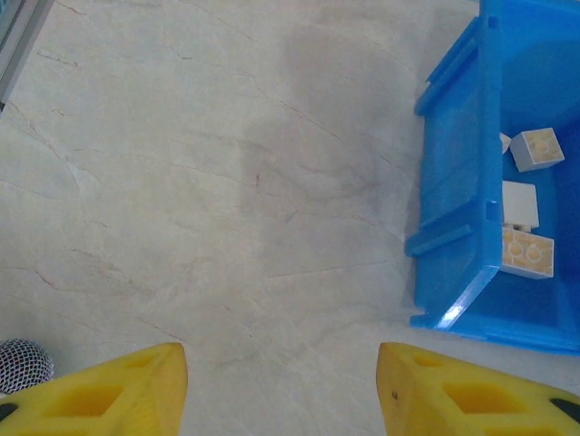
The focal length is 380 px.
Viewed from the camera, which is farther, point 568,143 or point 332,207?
point 568,143

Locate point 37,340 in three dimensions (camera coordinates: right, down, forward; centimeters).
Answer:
(-18.3, 8.9, 26.4)

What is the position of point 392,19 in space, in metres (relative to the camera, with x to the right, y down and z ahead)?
(0.105, -0.203, 0.388)

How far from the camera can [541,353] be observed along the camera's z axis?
31.3 cm

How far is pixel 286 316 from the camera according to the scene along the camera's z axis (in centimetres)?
29.3

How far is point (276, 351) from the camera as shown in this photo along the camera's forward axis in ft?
0.934

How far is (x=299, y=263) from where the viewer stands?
0.306m

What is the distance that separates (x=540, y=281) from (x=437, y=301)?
12.3cm

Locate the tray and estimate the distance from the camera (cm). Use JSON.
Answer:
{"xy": [452, 241], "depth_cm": 24.8}

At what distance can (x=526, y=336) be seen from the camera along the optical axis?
0.841ft

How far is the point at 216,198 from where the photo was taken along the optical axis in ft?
1.021

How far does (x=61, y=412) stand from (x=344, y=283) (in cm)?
25.7

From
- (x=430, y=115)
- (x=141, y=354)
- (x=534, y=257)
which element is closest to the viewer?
(x=141, y=354)

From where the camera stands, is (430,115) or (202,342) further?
(430,115)

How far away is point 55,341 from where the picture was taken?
26.5 centimetres

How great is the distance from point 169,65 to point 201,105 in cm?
5.0

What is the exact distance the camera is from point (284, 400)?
0.276 meters

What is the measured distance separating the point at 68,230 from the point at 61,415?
0.865 ft
